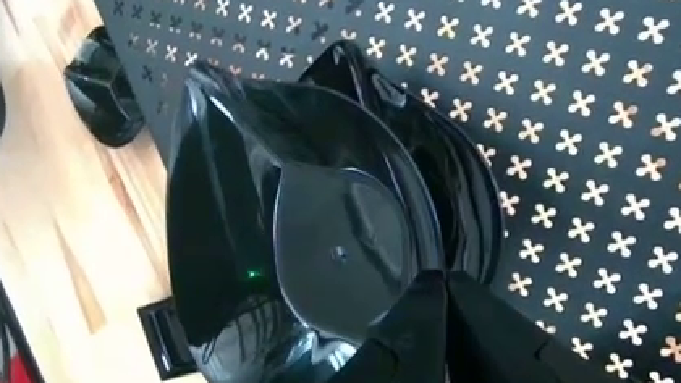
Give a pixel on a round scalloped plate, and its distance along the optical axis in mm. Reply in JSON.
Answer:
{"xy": [311, 239], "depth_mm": 128}

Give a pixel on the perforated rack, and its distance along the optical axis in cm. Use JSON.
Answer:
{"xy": [649, 89], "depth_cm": 12.9}

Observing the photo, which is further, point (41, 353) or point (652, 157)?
point (41, 353)

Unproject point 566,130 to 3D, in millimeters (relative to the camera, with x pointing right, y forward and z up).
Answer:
(64, 141, 17)

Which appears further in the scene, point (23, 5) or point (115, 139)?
point (23, 5)

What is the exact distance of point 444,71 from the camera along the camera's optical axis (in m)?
0.159

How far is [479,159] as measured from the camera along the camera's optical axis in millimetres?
149

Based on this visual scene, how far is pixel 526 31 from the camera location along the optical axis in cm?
14.4

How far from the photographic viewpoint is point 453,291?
0.091 m

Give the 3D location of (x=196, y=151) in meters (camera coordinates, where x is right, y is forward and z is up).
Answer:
(-0.036, 0.139, 0.010)

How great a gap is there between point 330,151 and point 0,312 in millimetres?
589

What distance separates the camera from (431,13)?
160mm

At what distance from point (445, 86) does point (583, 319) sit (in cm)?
8.1

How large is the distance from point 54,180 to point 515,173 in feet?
1.556

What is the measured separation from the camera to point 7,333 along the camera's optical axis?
581mm

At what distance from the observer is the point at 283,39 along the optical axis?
190 millimetres

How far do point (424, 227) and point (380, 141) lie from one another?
2.4 cm

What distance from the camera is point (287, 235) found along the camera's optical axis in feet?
0.422

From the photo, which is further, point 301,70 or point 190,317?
point 301,70
